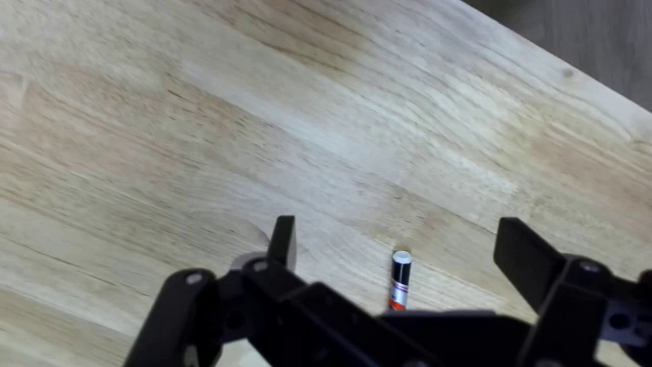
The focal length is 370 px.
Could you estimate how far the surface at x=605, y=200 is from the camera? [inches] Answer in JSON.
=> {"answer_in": 12.3}
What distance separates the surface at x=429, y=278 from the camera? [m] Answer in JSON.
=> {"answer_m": 0.339}
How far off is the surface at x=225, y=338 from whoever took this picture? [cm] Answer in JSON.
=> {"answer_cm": 11.5}
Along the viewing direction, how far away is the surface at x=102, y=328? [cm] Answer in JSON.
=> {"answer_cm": 36.2}
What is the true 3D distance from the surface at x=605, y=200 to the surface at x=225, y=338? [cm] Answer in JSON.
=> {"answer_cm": 33.0}
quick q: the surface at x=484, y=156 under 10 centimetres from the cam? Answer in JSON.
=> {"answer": false}
